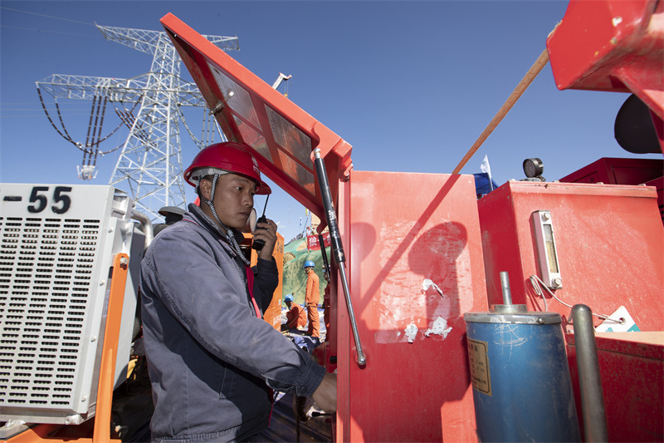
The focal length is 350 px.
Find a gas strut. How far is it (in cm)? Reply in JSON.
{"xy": [337, 246], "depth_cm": 82.9}
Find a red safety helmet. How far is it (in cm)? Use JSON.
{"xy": [227, 163], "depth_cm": 123.4}
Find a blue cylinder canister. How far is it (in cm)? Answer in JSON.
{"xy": [519, 376], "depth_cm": 69.4}
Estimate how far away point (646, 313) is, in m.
1.039
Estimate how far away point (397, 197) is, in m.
0.979
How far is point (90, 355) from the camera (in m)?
1.231
